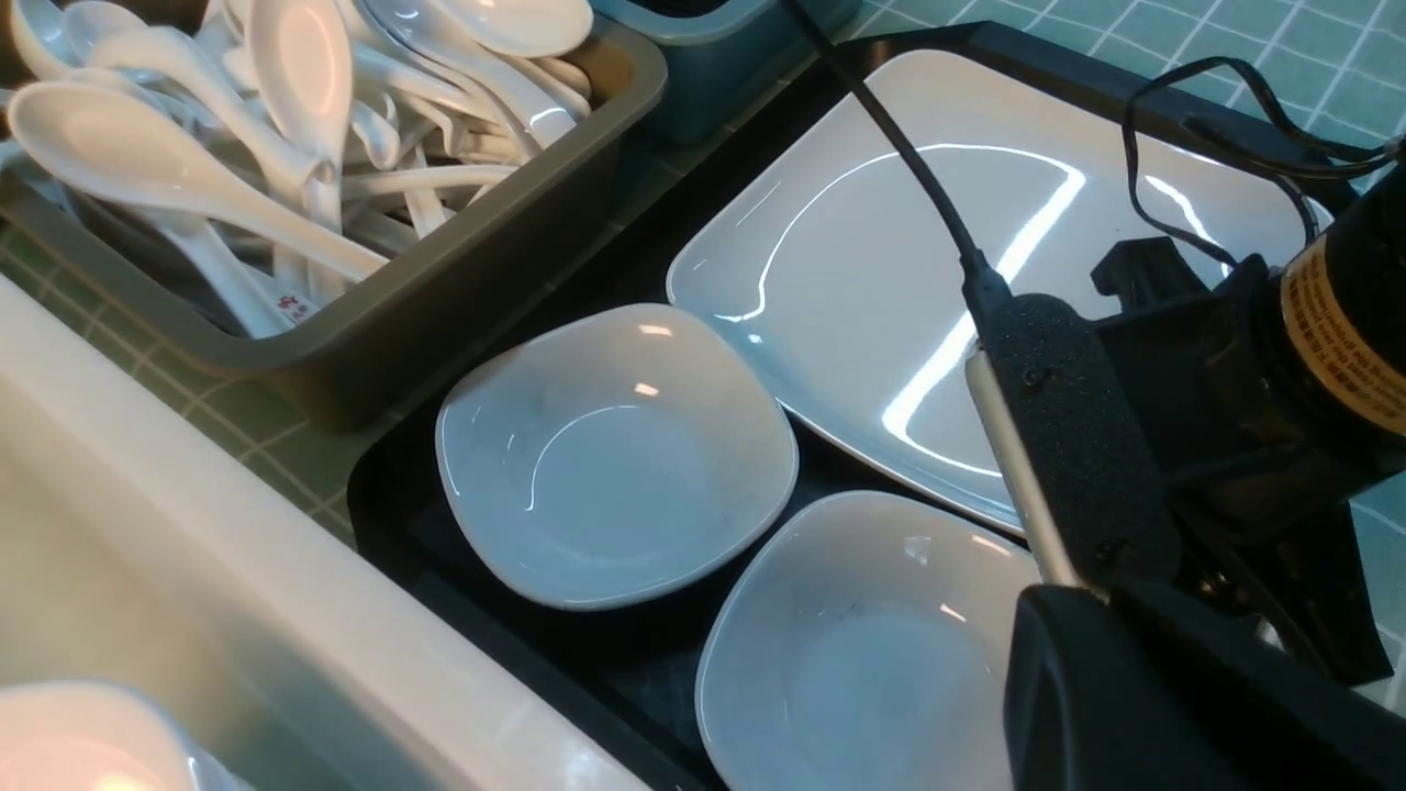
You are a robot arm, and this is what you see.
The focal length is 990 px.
- Would you mind estimating how wide the dish at (617, 443) is?
- 12.5 centimeters
